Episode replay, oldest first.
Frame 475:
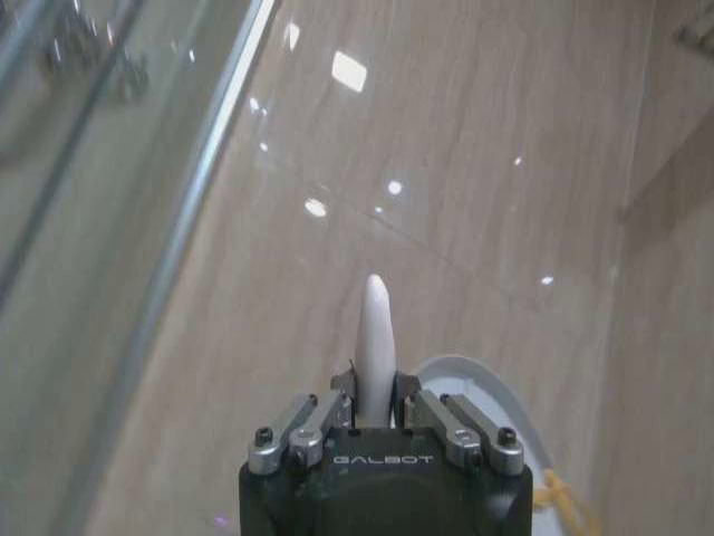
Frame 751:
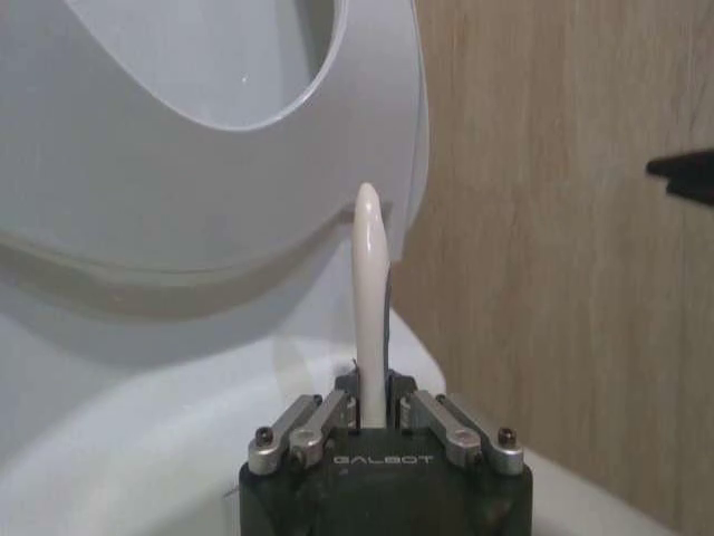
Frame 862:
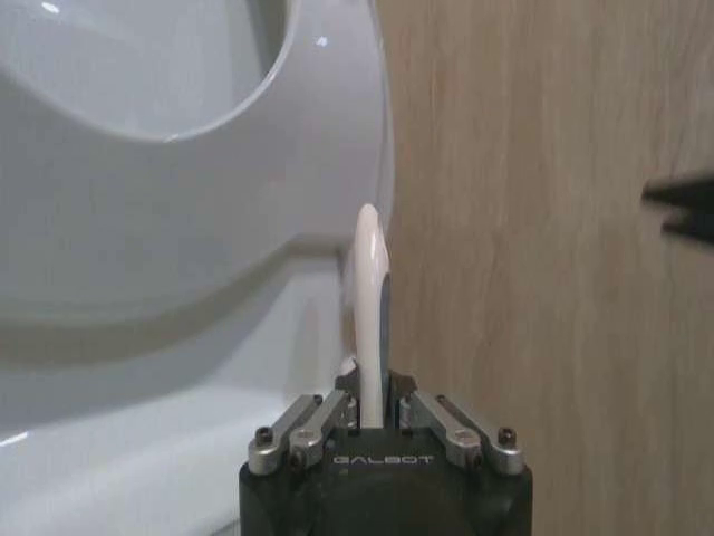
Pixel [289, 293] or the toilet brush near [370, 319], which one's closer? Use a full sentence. In this photo, of the toilet brush near [370, 319] and pixel [289, 293], the one closer to the camera is the toilet brush near [370, 319].
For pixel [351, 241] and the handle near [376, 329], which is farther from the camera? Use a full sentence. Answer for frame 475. Comparing pixel [351, 241] with the handle near [376, 329], the object at greater depth is pixel [351, 241].
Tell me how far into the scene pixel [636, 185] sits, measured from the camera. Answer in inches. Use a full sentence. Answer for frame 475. As far as I can tell, pixel [636, 185] is 37.7 inches from the camera.
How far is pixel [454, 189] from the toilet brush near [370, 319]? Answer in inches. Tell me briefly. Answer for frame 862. Straight-line distance, pixel [454, 189] to the toilet brush near [370, 319]: 15.7 inches.
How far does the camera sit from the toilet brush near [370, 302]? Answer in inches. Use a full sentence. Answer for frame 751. The z-distance from the camera to the toilet brush near [370, 302] is 8.0 inches.
